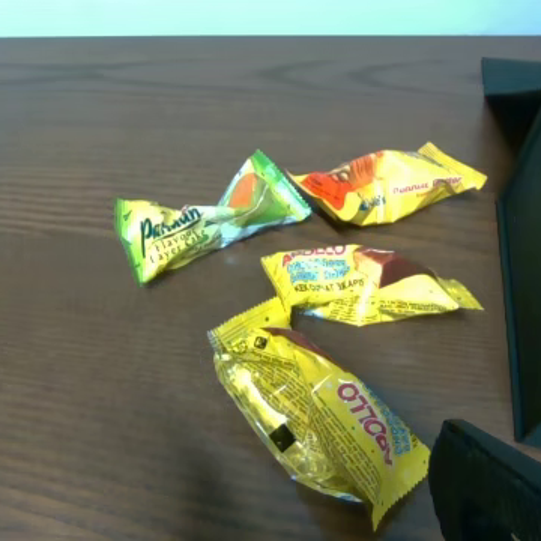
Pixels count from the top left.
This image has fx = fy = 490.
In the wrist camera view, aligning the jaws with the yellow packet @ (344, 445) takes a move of 2.3 inches to the right and 3.1 inches down.
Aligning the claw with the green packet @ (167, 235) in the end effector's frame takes 0.8 inches to the left and 1.5 inches down.
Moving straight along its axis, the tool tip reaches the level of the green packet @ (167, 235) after 8.0 inches.
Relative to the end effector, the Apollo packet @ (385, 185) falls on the right.
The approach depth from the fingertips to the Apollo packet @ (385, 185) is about 9.2 inches.
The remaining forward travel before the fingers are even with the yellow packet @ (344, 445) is 3.0 inches.
